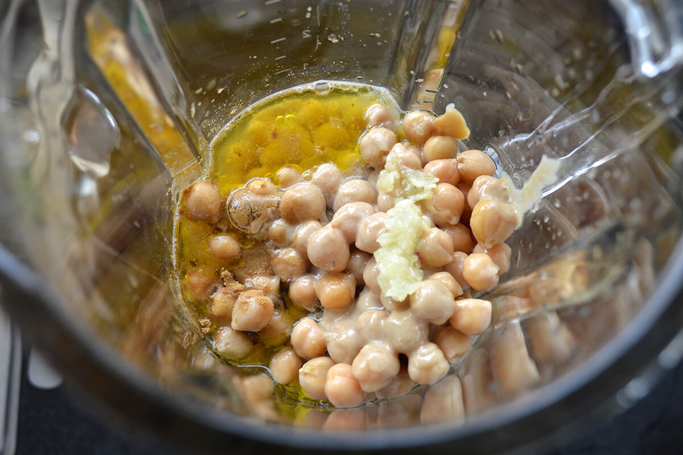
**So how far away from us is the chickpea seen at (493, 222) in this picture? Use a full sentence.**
From the viewpoint of this photo, the chickpea seen at (493, 222) is 18.3 centimetres away.

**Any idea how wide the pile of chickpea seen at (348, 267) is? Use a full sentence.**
To fit around the pile of chickpea seen at (348, 267), the fingers should spread 8.2 centimetres.

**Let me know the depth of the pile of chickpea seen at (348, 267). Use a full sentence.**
The distance from the camera to the pile of chickpea seen at (348, 267) is 19.7 centimetres.

